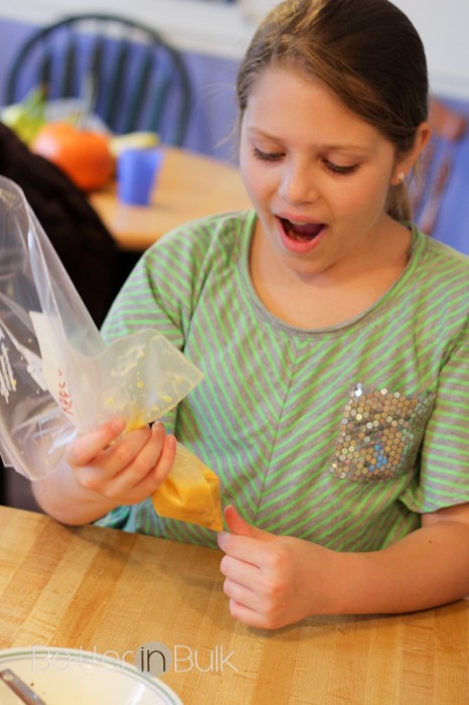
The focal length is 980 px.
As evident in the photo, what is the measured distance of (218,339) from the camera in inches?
46.2

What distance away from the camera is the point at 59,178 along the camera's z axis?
181cm

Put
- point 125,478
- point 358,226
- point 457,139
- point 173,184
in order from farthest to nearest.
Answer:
point 457,139, point 173,184, point 358,226, point 125,478

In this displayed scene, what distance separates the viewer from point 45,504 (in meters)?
1.06

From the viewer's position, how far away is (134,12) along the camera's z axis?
11.7 feet

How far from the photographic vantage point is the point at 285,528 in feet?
3.78

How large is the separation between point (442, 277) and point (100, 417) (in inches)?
18.9

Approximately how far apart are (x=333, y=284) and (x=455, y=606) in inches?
15.6

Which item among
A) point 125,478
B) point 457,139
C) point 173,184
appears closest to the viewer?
point 125,478

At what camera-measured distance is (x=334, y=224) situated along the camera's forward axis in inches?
41.5

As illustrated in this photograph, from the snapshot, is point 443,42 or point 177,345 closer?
point 177,345

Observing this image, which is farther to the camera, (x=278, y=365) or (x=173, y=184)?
(x=173, y=184)

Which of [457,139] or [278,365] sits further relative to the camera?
[457,139]

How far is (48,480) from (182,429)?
184 mm

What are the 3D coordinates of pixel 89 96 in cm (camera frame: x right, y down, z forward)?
(-36, -63, 243)

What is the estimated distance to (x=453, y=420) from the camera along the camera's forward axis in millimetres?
1100

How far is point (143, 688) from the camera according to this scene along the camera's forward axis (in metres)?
0.84

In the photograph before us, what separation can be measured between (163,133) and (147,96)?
15 centimetres

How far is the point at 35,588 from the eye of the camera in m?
0.95

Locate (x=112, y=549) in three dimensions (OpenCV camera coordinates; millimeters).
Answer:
(-127, 205, 1025)

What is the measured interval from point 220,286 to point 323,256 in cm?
15

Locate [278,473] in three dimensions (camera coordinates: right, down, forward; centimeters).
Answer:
(5, 14, 115)

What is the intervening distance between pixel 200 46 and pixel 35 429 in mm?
2917
